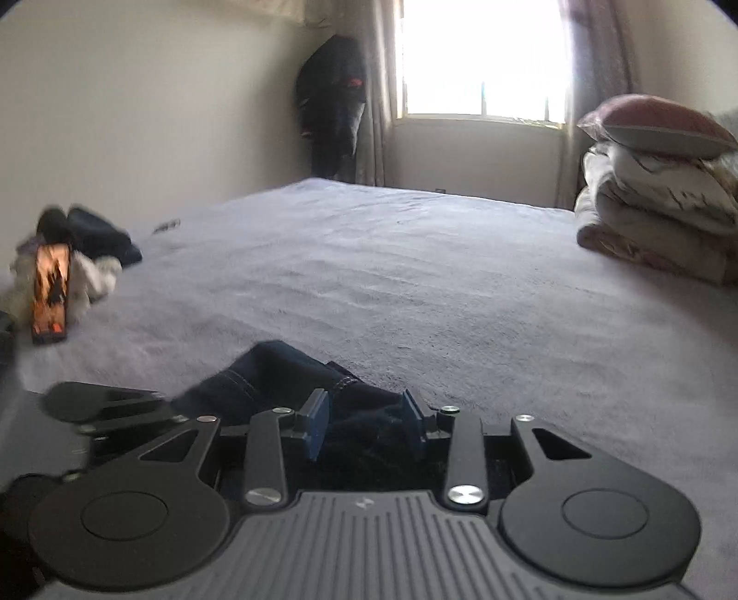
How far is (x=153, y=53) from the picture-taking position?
1201 mm

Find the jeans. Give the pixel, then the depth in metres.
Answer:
(258, 369), 0.248 metres

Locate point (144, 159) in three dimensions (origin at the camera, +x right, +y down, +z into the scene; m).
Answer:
(-1.177, -0.815, 1.431)

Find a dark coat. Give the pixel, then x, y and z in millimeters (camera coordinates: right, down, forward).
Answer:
(332,102), at (-221, -1475, 2086)

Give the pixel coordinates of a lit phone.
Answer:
[51,296]

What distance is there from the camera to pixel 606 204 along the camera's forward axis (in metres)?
0.650

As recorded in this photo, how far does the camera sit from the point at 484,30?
71.24 inches

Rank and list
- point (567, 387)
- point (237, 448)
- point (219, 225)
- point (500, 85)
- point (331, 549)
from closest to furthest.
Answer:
1. point (331, 549)
2. point (237, 448)
3. point (567, 387)
4. point (219, 225)
5. point (500, 85)

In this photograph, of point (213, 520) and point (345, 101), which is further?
point (345, 101)

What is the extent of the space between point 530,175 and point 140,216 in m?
2.475

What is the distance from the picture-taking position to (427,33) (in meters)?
2.011

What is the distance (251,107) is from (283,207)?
1.315 m

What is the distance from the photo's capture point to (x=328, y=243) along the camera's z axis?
718 millimetres

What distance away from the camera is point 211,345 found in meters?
0.359

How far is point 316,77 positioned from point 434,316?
2389mm

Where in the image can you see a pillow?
(659,127)

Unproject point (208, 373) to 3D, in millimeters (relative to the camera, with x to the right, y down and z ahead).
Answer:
(-155, 61, 313)

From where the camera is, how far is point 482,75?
79.03 inches

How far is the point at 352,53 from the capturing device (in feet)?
6.660

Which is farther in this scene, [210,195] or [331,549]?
[210,195]

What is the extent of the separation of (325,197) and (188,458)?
139.6 centimetres
